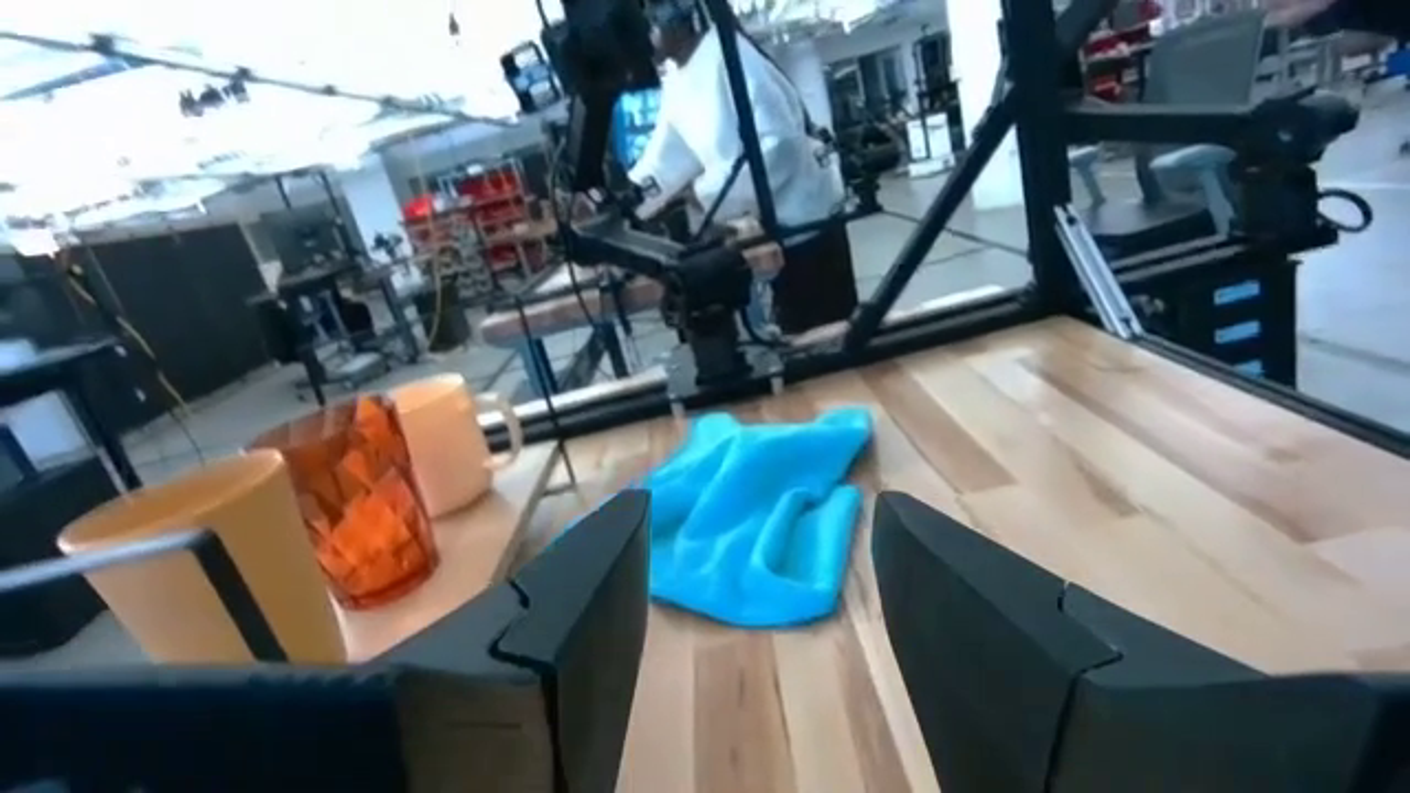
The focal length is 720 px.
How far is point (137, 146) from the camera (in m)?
4.29
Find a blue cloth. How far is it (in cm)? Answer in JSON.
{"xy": [756, 503], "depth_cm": 50.1}
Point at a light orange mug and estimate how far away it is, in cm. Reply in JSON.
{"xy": [452, 461], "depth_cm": 53.8}
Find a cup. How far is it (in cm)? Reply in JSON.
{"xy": [340, 443], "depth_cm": 41.0}
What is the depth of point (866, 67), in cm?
447.4
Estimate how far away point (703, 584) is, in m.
0.43
